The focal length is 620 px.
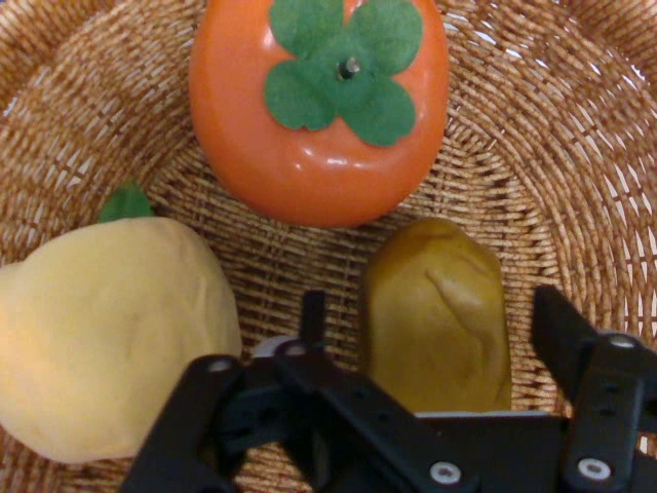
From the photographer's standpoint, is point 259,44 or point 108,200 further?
point 108,200

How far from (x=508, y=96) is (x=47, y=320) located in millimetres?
176

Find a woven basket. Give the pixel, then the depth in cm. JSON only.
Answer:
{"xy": [576, 135], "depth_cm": 22.7}

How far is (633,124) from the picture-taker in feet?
0.682

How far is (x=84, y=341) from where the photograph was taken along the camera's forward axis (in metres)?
0.167

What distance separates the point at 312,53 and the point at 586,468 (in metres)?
0.133

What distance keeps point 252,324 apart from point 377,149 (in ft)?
0.301

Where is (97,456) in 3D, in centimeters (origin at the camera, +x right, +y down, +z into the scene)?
(-6.7, 6.1, 18.1)

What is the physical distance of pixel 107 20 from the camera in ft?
0.701

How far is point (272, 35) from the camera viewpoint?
0.181 meters

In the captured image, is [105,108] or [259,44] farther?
[105,108]

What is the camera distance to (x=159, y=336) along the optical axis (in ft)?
0.574

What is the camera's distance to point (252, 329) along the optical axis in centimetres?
24.1

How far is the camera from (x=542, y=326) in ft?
0.578

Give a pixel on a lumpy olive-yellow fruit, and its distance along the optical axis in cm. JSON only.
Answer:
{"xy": [436, 313], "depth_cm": 18.8}

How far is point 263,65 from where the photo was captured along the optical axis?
180 mm

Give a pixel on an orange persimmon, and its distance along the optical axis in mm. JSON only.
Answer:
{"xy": [317, 114], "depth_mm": 182}

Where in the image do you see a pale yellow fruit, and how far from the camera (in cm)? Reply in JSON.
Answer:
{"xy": [102, 329], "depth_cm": 16.9}

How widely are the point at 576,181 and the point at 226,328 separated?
0.139 metres

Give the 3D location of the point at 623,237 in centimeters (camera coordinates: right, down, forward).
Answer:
(10.5, -0.3, 22.3)
